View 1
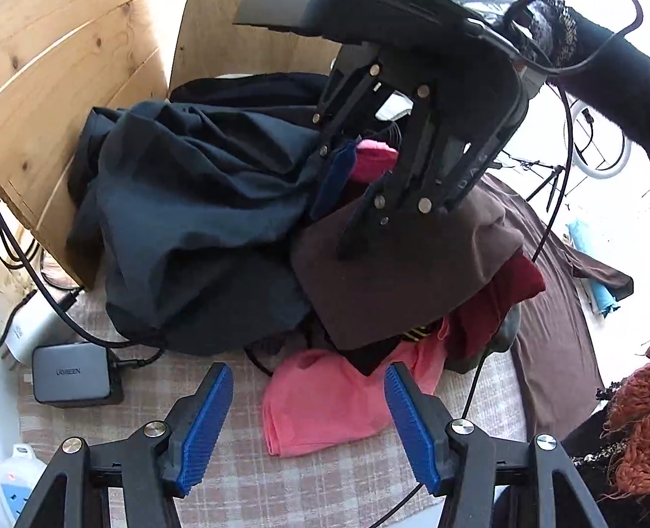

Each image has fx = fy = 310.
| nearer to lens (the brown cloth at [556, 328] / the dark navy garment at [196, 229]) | The dark navy garment. |
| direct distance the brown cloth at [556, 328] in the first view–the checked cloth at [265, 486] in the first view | 56.1 centimetres. |
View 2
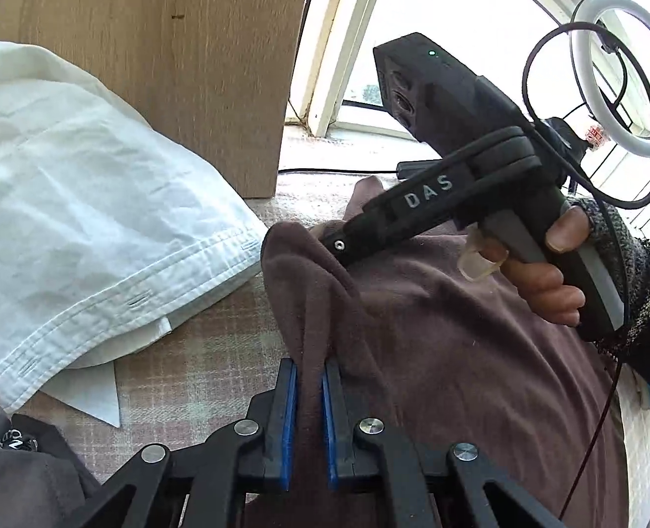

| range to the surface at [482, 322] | 18.7 centimetres. |
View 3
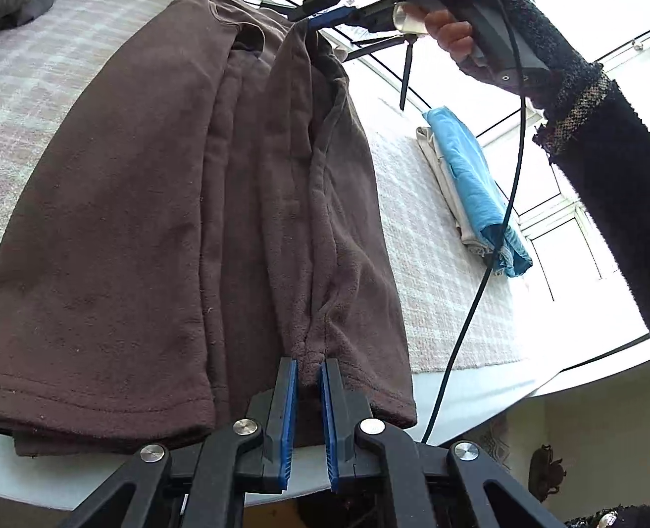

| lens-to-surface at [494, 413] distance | 31.7 centimetres. |
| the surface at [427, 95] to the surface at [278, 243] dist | 81.0 centimetres. |
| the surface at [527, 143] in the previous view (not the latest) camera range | 10.1 centimetres. |
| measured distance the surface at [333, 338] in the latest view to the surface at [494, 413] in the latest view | 32.4 centimetres. |
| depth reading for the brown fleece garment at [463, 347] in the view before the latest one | 17.6 centimetres. |
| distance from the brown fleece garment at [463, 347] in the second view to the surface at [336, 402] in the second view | 11.9 centimetres. |
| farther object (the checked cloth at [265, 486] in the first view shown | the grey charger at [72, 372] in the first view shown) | The checked cloth. |
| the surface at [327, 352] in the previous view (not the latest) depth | 12.8 centimetres. |
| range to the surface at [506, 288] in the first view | 21.0 centimetres. |
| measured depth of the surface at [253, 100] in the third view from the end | 31.7 centimetres. |
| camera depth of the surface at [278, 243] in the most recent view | 15.2 centimetres. |
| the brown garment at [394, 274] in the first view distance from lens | 17.2 centimetres. |
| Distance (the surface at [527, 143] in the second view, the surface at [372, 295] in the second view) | 12.0 centimetres. |
